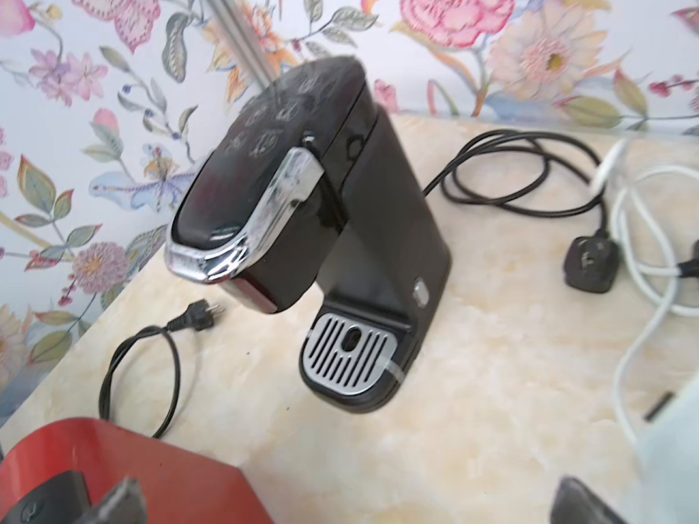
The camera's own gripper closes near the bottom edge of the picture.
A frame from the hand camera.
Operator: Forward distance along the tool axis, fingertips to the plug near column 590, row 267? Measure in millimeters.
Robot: 278 millimeters
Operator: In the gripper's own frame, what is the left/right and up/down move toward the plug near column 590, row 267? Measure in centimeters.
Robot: 20.9 centimeters to the right and 8.7 centimeters down
